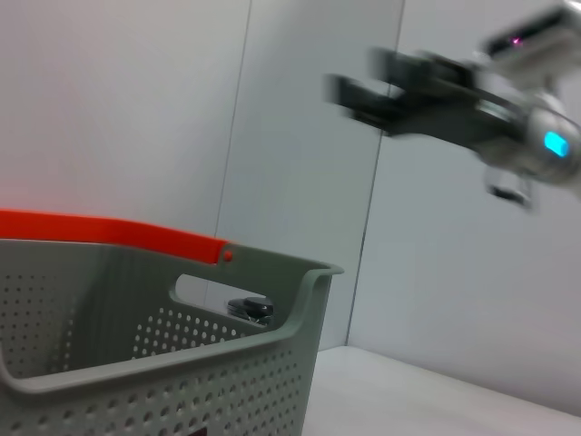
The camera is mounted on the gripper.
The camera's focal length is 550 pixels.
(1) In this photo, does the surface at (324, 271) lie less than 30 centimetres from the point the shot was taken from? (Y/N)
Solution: N
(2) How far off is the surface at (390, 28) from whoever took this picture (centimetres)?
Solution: 94.0 centimetres
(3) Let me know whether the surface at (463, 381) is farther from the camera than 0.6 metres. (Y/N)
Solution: Y
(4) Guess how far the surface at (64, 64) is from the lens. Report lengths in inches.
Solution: 18.7 inches
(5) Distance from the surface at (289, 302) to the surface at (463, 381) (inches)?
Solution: 22.1 inches
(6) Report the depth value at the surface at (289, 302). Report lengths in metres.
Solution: 0.429 metres
